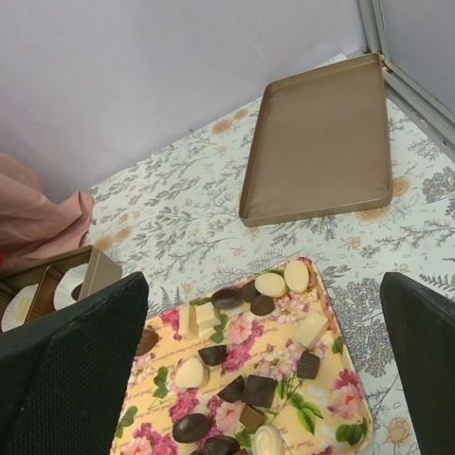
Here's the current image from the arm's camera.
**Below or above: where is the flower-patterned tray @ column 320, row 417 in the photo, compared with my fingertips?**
Below.

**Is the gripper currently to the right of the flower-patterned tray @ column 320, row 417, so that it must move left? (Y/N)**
N.

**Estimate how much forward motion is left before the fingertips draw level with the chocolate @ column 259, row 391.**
Approx. 5.1 cm.

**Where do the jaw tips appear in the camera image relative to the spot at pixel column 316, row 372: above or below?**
Above.

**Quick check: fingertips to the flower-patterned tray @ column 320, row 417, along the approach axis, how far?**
Approx. 2.6 cm.

